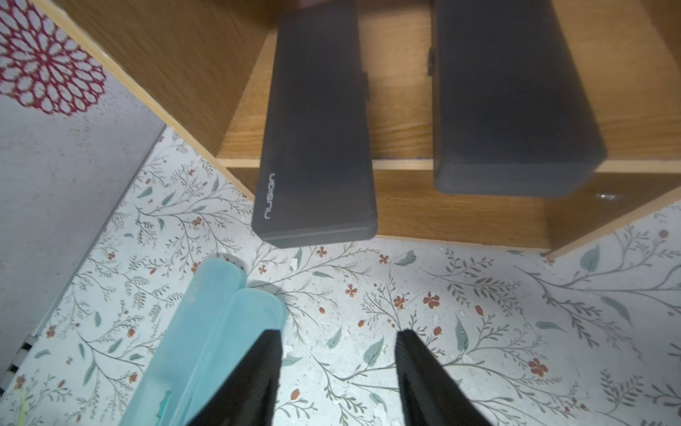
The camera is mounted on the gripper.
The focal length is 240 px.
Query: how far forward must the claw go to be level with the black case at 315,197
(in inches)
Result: 2.3 in
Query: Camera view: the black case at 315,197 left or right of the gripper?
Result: Left
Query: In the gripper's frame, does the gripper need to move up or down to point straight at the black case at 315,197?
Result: Up
